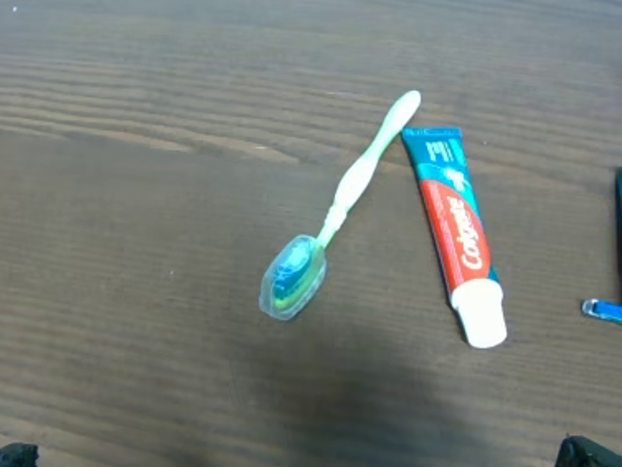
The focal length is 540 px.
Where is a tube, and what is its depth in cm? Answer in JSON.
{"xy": [434, 149], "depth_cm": 29.3}
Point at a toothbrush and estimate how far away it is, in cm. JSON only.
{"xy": [294, 276], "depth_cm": 23.4}
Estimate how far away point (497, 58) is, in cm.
37.1
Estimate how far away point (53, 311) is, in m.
0.24
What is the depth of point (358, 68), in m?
0.36
